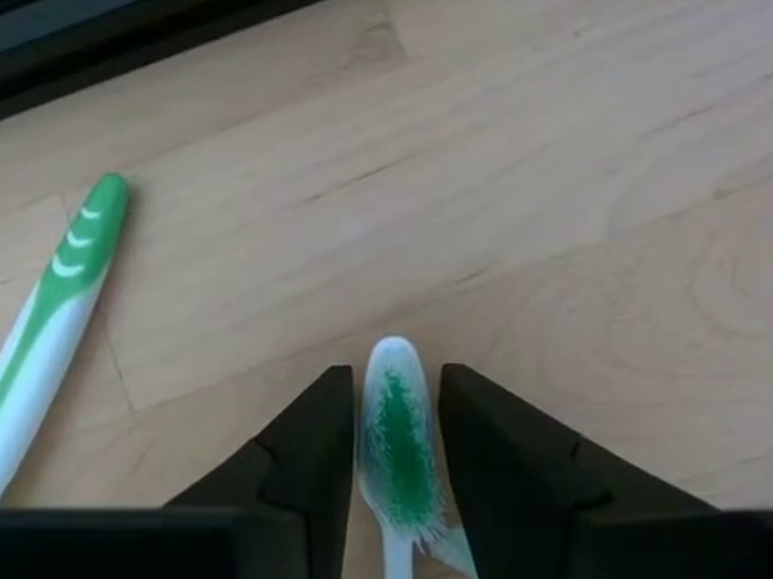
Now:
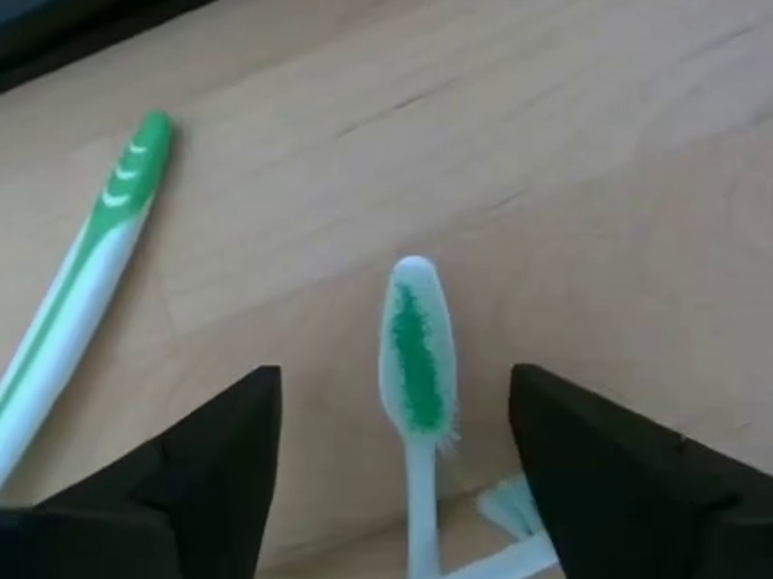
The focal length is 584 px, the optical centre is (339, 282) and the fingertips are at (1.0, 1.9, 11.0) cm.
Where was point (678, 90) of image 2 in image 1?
[643, 165]
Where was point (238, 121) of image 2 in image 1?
[199, 184]
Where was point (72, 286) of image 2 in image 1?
[23, 361]
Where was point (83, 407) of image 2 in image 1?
[33, 490]
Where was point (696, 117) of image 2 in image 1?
[660, 193]
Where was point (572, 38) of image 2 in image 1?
[542, 109]
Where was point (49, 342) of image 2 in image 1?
[1, 418]
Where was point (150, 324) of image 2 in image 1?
[102, 400]
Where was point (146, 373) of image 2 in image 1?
[99, 454]
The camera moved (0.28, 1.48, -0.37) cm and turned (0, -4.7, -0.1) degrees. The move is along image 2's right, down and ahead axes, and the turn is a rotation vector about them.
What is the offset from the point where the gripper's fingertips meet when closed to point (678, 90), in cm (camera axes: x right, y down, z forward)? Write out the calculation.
Match in image 1: (643, 165)
Lens distortion: small
Corrected for the turn = (643, 165) rotated by (0, 4.7, 0.1) degrees = (707, 160)
Shift in y = 160 - 90 = 70 px
Pixels from centre = 160 - 282 = -122 px
Depth = (focal length * move down - pixels from centre * move ahead) / shift = (584 * 1.48 - (-122) * (-0.37)) / 70 = (864.32 - 45.14) / 70 = 819.18 / 70 = 11.7 cm
Right of the camera = (x - centre x) * depth / focal length = (678 - 339) * 11.7 / 584 = 6.8 cm
Down from the camera = (y - centre y) * depth / focal length = (90 - 282) * 11.7 / 584 = -3.8 cm
From the fingertips = (right, down, depth) - fingertips = (6.8, -3.8, 11.7) - (1.0, 1.9, 11.0) = (5.8, -5.7, 0.7) cm
Between the fingers? no
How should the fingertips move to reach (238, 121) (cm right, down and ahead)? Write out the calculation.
Match in image 1: (199, 184)
Lens distortion: small
Corrected for the turn = (199, 184) rotated by (0, 4.7, 0.1) degrees = (249, 185)
Shift in y = 185 - 121 = 64 px
Pixels from centre = 185 - 282 = -97 px
Depth = (focal length * move down - pixels from centre * move ahead) / shift = (584 * 1.48 - (-97) * (-0.37)) / 64 = (864.32 - 35.89) / 64 = 828.43 / 64 = 12.9 cm
Right of the camera = (x - centre x) * depth / focal length = (238 - 339) * 12.9 / 584 = -2.2 cm
Down from the camera = (y - centre y) * depth / focal length = (121 - 282) * 12.9 / 584 = -3.6 cm
From the fingertips = (right, down, depth) - fingertips = (-2.2, -3.6, 12.9) - (1.0, 1.9, 11.0) = (-3.2, -5.5, 1.9) cm
Between the fingers? no
